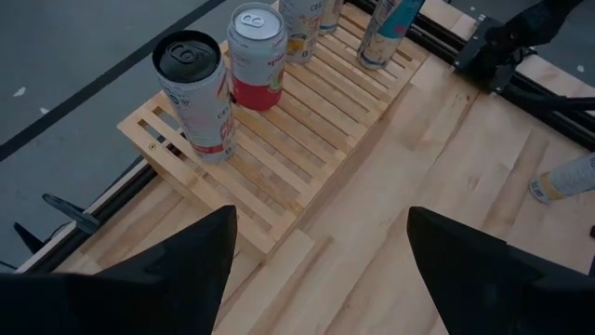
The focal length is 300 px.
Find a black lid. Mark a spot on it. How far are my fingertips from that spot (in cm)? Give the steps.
Where the fingertips would meet: at (327, 223), depth ≈ 11.0 cm
Black lid: at (187, 54), depth ≈ 24.7 cm
Forward = object depth - fingertip depth = 24.7 - 11.0 = 13.7 cm
Right of the fingertips ≈ -10.3 cm
Down from the fingertips ≈ -11.5 cm
Total distance = sqrt(forward^2 + right^2 + down^2) = sqrt(13.7^2 + (-10.3)^2 + (-11.5)^2) = 20.6 cm
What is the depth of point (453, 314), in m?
0.082
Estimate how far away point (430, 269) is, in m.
0.092
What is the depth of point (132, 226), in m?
0.496
